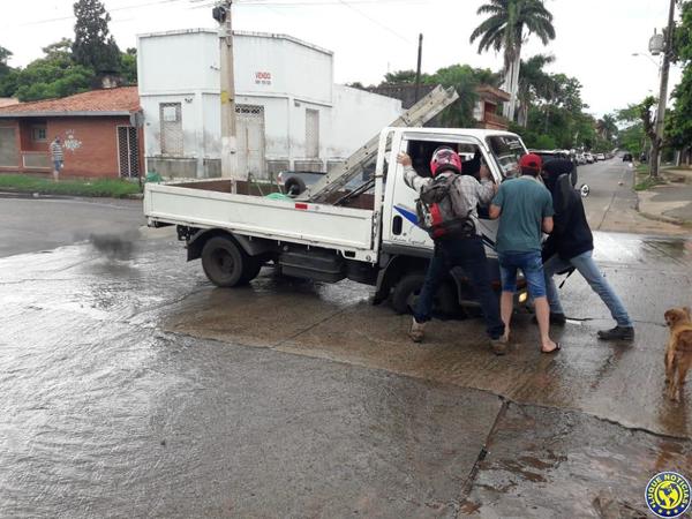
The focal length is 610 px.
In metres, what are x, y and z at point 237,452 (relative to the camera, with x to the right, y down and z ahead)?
(-0.69, 1.22, 3.85)

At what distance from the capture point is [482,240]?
5871mm

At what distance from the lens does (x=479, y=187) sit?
18.4ft

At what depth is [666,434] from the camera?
13.3 ft

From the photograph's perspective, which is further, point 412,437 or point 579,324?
point 579,324

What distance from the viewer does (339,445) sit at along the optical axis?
3943 millimetres

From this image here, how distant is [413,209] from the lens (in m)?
6.27

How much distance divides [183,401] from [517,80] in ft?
154

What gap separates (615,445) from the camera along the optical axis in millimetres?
3934

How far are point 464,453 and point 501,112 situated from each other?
5029 centimetres

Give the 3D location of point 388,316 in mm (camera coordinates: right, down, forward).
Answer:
(471, 638, 6832)

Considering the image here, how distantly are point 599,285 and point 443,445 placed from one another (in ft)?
9.63

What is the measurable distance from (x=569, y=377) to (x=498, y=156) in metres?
2.40

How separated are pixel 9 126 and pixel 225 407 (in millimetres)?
29928

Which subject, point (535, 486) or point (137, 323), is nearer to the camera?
point (535, 486)

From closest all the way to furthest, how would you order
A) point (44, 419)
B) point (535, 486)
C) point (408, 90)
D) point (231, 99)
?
point (535, 486) → point (44, 419) → point (231, 99) → point (408, 90)

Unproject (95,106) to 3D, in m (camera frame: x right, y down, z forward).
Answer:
(-10.76, -6.56, 26.22)

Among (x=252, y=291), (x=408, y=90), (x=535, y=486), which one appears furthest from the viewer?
(x=408, y=90)

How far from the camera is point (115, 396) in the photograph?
473cm

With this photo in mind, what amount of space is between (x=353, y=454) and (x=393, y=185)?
130 inches

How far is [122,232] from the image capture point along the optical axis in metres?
13.2

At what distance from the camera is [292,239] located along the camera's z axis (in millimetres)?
7141

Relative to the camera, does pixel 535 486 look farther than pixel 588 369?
No
